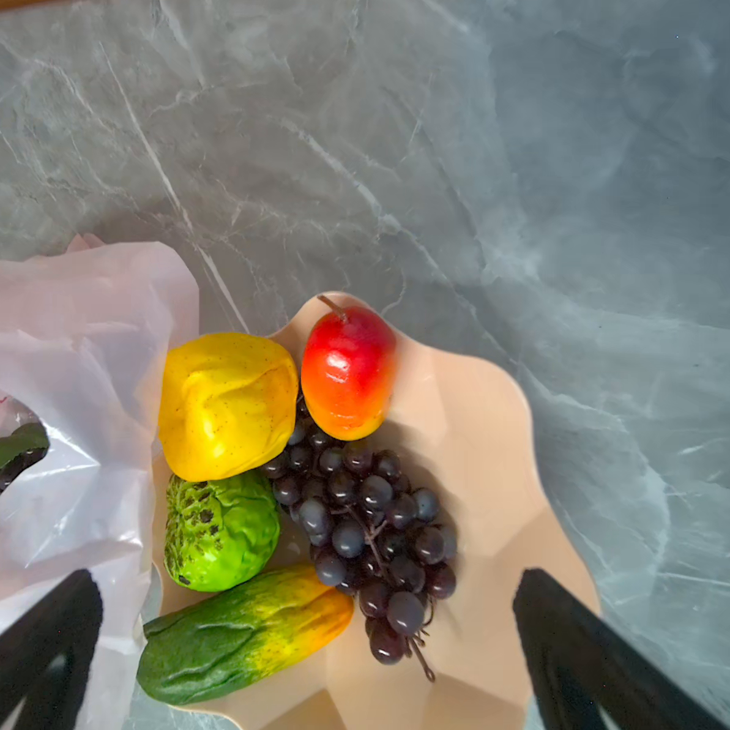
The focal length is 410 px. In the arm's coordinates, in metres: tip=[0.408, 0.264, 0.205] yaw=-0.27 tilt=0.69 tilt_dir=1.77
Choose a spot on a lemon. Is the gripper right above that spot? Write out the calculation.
Lemon: pixel (226, 404)
Going straight down, the gripper lands at: (400, 484)
Offset right in the image ≈ -0.065 m
Offset up in the image ≈ 0.042 m
Image right, in the arm's axes = (cos(yaw), sin(yaw)) = (cos(-0.27), sin(-0.27)) = (0.964, -0.267)
Image up, in the arm's axes = (-sin(yaw), cos(yaw)) = (0.267, 0.964)
Move = offset right * image right + offset up * image up = -0.065 * (0.964, -0.267) + 0.042 * (0.267, 0.964) = (-0.051, 0.058) m
New position = tip + move = (0.408, 0.264) + (-0.051, 0.058) = (0.357, 0.322) m
Distance to move = sqrt((-0.051)^2 + 0.058^2) = 0.077 m
Lined up (within 0.02 m)? 0.077 >= 0.02, so no
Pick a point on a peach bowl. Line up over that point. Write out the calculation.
Peach bowl: pixel (489, 445)
Going straight down, the gripper lands at: (400, 484)
Offset right in the image ≈ 0.049 m
Offset up in the image ≈ 0.023 m
Image right, in the arm's axes = (cos(yaw), sin(yaw)) = (cos(-0.27), sin(-0.27)) = (0.964, -0.267)
Image up, in the arm's axes = (-sin(yaw), cos(yaw)) = (0.267, 0.964)
Move = offset right * image right + offset up * image up = 0.049 * (0.964, -0.267) + 0.023 * (0.267, 0.964) = (0.053, 0.009) m
New position = tip + move = (0.408, 0.264) + (0.053, 0.009) = (0.461, 0.273) m
Distance to move = sqrt(0.053^2 + 0.009^2) = 0.054 m
Lined up to begin with (within 0.02 m)? 0.054 >= 0.02, so no
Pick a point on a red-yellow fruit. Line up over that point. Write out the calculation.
Red-yellow fruit: pixel (347, 372)
Going straight down, the gripper lands at: (400, 484)
Offset right in the image ≈ -0.015 m
Offset up in the image ≈ 0.056 m
Image right, in the arm's axes = (cos(yaw), sin(yaw)) = (cos(-0.27), sin(-0.27)) = (0.964, -0.267)
Image up, in the arm's axes = (-sin(yaw), cos(yaw)) = (0.267, 0.964)
Move = offset right * image right + offset up * image up = -0.015 * (0.964, -0.267) + 0.056 * (0.267, 0.964) = (0.000, 0.058) m
New position = tip + move = (0.408, 0.264) + (0.000, 0.058) = (0.408, 0.322) m
Distance to move = sqrt(0.000^2 + 0.058^2) = 0.058 m
Lined up to begin with (within 0.02 m)? 0.058 >= 0.02, so no
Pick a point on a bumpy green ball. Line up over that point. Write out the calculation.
Bumpy green ball: pixel (218, 531)
Going straight down, the gripper lands at: (400, 484)
Offset right in the image ≈ -0.088 m
Offset up in the image ≈ -0.019 m
Image right, in the arm's axes = (cos(yaw), sin(yaw)) = (cos(-0.27), sin(-0.27)) = (0.964, -0.267)
Image up, in the arm's axes = (-sin(yaw), cos(yaw)) = (0.267, 0.964)
Move = offset right * image right + offset up * image up = -0.088 * (0.964, -0.267) + (-0.019) * (0.267, 0.964) = (-0.090, 0.005) m
New position = tip + move = (0.408, 0.264) + (-0.090, 0.005) = (0.318, 0.269) m
Distance to move = sqrt((-0.090)^2 + 0.005^2) = 0.090 m
Lined up to begin with (within 0.02 m)? 0.090 >= 0.02, so no
